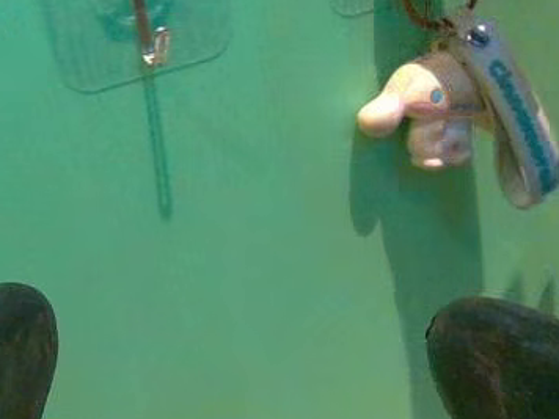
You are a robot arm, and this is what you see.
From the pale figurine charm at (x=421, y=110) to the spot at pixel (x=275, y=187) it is 5.5 centimetres.
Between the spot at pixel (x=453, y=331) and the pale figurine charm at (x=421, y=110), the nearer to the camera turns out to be the spot at pixel (x=453, y=331).
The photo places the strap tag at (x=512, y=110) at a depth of 22.2 centimetres.
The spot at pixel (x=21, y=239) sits 18.7 centimetres from the camera.
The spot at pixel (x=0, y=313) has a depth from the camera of 8.1 centimetres.
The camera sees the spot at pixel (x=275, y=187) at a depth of 23.0 centimetres.
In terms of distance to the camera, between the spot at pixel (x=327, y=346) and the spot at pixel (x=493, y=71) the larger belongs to the spot at pixel (x=327, y=346).
